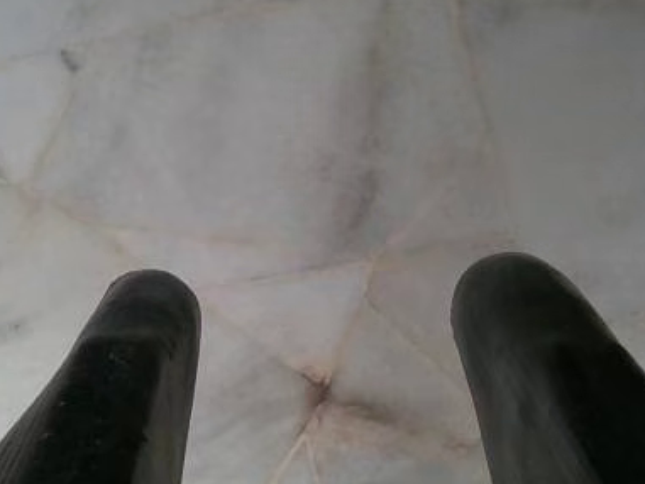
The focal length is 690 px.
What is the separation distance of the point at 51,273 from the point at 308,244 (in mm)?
267

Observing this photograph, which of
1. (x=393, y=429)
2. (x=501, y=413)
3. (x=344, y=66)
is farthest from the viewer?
(x=344, y=66)

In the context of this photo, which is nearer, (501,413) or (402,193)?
(501,413)

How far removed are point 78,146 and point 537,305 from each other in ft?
2.33

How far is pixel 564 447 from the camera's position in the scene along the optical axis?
67 millimetres

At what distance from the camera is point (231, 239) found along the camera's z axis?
694 mm

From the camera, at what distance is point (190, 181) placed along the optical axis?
0.71 meters

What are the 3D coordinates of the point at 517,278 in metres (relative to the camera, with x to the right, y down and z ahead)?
(0.027, 0.005, 0.096)

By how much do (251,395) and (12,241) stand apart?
301 mm

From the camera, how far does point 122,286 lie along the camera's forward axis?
9.4 centimetres

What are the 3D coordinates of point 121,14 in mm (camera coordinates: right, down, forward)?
(-225, -254, 767)

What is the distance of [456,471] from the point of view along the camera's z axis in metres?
0.63

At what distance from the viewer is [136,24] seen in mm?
763

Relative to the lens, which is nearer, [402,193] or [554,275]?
[554,275]

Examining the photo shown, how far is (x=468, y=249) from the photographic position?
68.3 centimetres

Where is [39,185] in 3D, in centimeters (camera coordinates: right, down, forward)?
(-30.0, -6.0, 71.8)

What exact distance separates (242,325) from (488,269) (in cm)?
58.1

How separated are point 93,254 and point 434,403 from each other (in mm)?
370

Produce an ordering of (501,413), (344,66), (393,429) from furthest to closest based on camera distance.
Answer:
1. (344,66)
2. (393,429)
3. (501,413)

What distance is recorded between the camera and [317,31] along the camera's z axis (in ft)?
2.46

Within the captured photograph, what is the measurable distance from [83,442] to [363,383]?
60.6 cm

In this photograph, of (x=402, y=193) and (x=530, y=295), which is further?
(x=402, y=193)

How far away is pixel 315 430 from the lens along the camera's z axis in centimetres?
64.1
